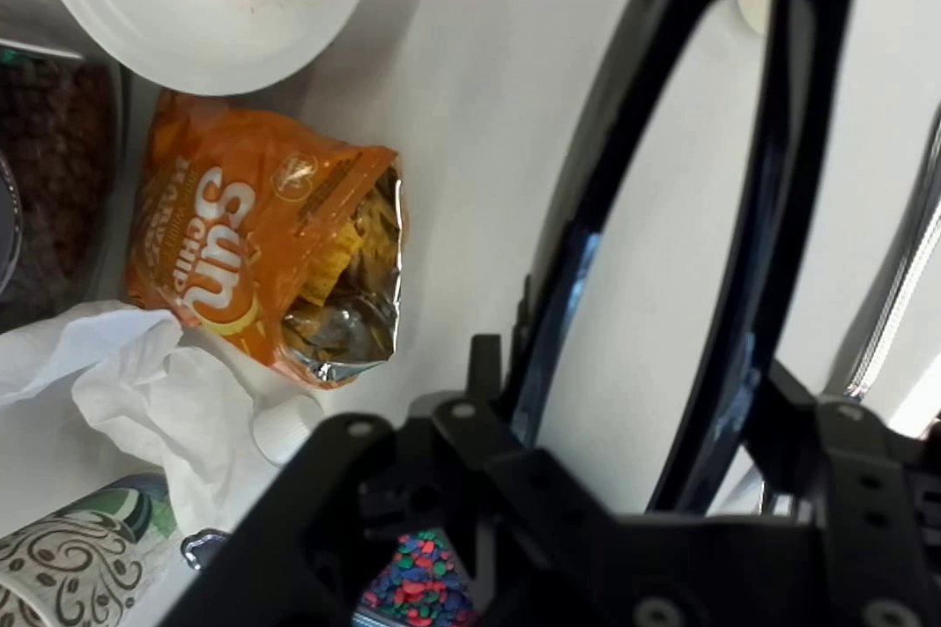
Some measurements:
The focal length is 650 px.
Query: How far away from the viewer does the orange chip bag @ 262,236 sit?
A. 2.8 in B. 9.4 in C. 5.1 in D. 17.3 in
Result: B
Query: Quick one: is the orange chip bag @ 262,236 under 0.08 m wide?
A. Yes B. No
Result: B
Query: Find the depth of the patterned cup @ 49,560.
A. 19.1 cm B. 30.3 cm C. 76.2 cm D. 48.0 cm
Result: B
